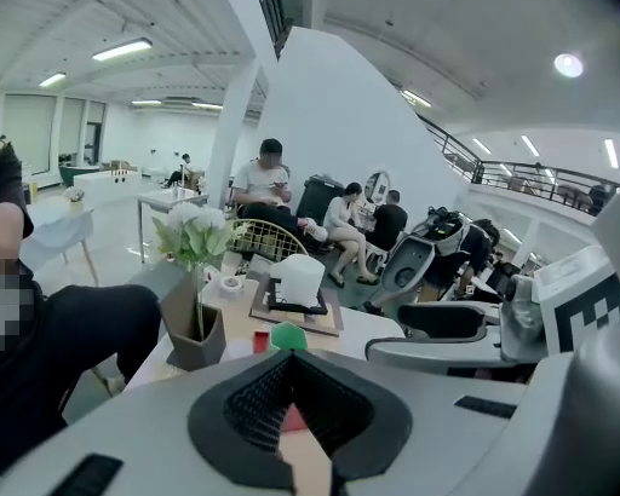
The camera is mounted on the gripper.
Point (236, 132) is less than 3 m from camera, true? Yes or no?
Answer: yes
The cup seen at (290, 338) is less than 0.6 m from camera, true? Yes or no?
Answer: yes
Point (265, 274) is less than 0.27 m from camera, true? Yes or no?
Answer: no
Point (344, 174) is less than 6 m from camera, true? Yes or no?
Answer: yes
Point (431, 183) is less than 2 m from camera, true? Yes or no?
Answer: no
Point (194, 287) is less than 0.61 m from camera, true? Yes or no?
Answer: yes
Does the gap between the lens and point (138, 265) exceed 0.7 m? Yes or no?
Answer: yes
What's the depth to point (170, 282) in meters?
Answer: 1.41 m
